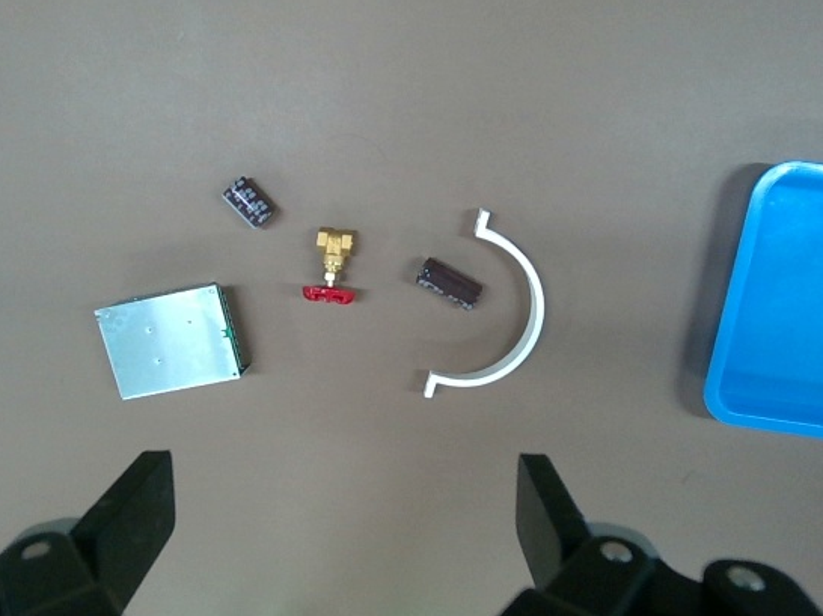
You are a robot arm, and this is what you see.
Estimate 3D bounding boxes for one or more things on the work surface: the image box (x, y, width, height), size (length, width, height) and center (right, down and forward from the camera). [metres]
- white curved plastic handle: [424, 208, 120, 191]; [0.195, 0.095, 0.025]; [0.082, 0.007, 0.598] m

